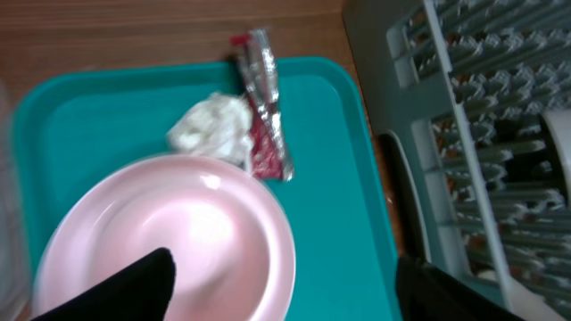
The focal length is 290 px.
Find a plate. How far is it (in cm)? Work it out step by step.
Position in the image: (179, 203)
Endpoints: (55, 231), (292, 243)
Size in the image = √((292 − 55)² + (243 − 231)²) = 237 px
Real size ≈ 17.9 cm
Distance = focal length × real size ÷ size in the image = 290 × 17.9 ÷ 237 = 21.9 cm
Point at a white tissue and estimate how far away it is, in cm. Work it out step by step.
Position in the image: (209, 134)
Endpoints: (208, 156), (226, 95)
Size in the image = √((226 − 208)² + (156 − 95)²) = 64 px
Real size ≈ 5.2 cm
Distance = focal length × real size ÷ size in the image = 290 × 5.2 ÷ 64 = 23.6 cm
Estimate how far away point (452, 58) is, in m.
0.36
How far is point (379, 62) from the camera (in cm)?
30.7
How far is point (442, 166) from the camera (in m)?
0.27
